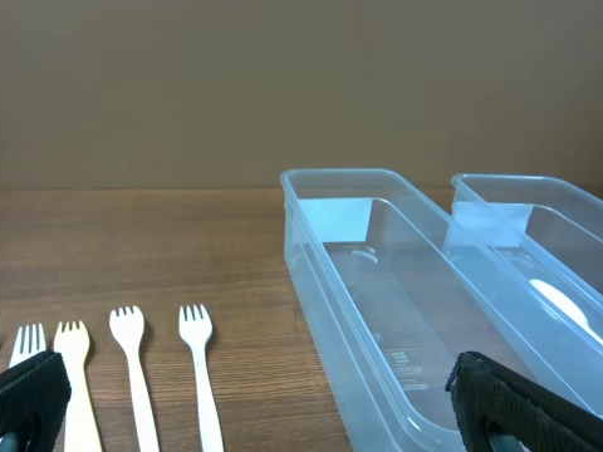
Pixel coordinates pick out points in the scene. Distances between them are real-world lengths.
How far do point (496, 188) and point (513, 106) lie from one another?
25.3cm

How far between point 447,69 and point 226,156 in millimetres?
343

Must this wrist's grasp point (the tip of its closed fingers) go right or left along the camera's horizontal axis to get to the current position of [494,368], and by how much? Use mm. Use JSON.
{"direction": "right", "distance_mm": 49}

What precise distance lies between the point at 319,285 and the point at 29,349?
0.241 metres

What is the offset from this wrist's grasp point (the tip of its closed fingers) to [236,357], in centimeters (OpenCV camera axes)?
(-4.4, 7.4, 23.6)

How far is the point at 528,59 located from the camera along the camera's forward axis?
62.3 cm

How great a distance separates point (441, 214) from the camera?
0.392 m

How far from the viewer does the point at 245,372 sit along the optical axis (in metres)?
0.319

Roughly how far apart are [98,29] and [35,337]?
0.376m

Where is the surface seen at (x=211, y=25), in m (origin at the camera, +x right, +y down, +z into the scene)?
(-0.115, -0.255, 0.509)

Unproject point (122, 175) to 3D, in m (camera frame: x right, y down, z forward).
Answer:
(-0.267, -0.076, 0.584)

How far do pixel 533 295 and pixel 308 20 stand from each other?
420 mm

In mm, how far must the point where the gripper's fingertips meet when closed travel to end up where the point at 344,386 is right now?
216

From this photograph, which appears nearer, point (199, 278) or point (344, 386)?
point (344, 386)

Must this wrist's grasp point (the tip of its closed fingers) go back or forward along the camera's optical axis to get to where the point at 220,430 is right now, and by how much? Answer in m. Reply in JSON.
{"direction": "forward", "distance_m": 0.179}

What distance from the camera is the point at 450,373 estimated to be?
13.36 inches

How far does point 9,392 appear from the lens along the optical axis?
0.226ft

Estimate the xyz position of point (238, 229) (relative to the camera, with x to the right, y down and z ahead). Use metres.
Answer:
(-0.082, 0.004, 0.517)

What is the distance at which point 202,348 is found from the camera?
32.9cm

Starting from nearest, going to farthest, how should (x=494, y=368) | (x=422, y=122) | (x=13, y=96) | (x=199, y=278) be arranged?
(x=494, y=368) < (x=199, y=278) < (x=13, y=96) < (x=422, y=122)

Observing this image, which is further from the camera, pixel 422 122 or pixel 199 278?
pixel 422 122

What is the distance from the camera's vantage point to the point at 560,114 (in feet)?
2.241

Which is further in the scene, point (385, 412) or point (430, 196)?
point (430, 196)

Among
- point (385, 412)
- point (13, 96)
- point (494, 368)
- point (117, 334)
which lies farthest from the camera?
point (13, 96)

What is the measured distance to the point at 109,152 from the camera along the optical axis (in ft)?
1.852

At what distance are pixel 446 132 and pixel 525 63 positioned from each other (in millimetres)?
141

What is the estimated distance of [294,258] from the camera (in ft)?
1.354
